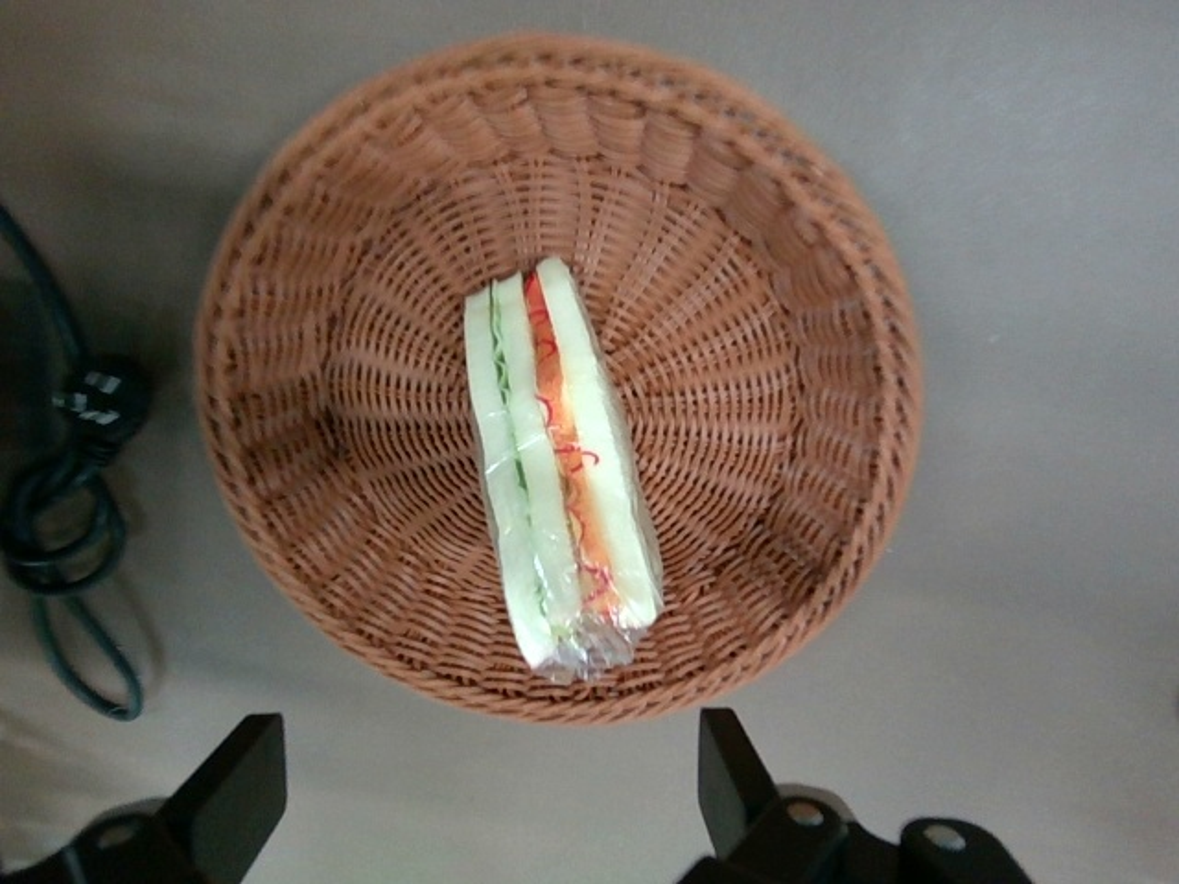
Q: How much jaw opening does the sandwich require?
A: I'd put it at 55 mm.
Q: real length of the sandwich?
A: Looks like 159 mm.
Q: Measured side to side, is the basket larger than 200 mm?
A: yes
Q: What distance separates the basket from the camera?
A: Roughly 308 mm.
